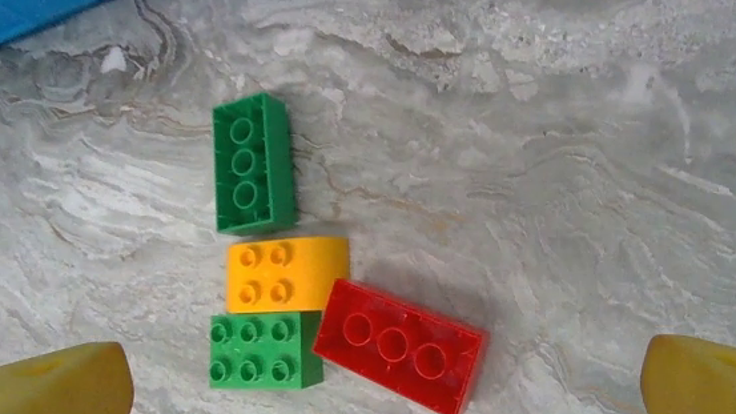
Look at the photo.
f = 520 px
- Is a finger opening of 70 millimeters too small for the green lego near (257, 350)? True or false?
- False
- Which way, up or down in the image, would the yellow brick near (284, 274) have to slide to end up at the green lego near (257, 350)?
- Down
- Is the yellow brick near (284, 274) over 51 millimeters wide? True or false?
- False
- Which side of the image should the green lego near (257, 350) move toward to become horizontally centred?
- Right
